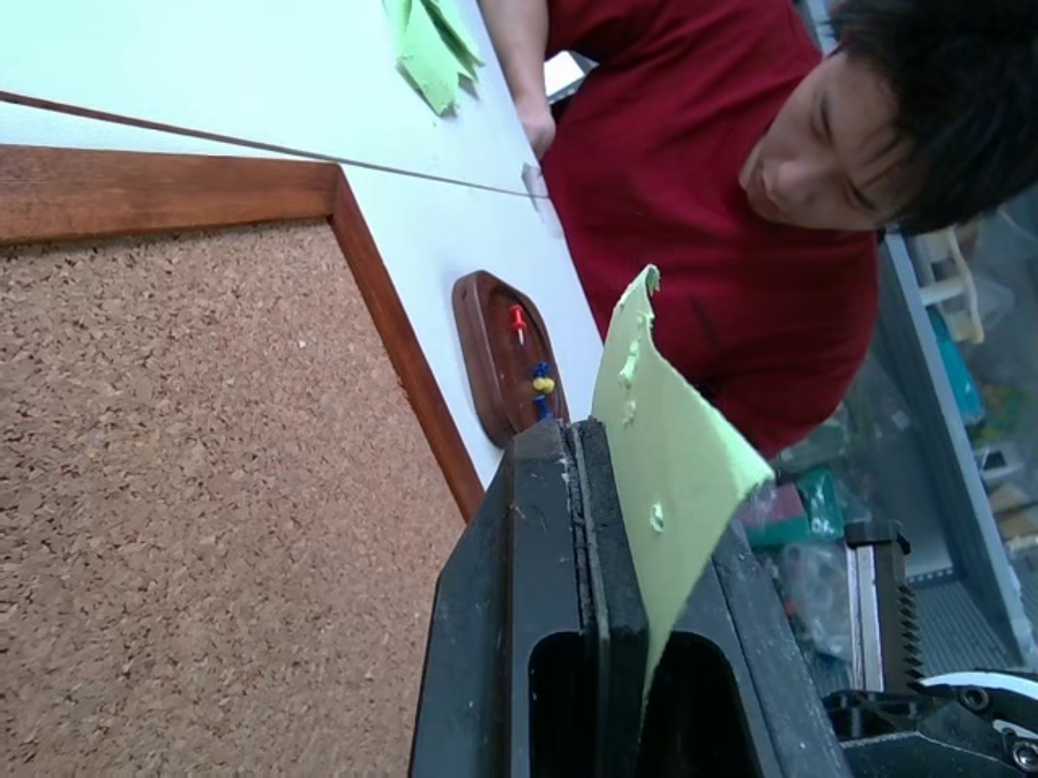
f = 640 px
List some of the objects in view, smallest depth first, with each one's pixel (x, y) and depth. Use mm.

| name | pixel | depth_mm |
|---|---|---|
| cork board | [231, 524] | 139 |
| brown wooden tray | [500, 371] | 284 |
| green paper | [433, 47] | 356 |

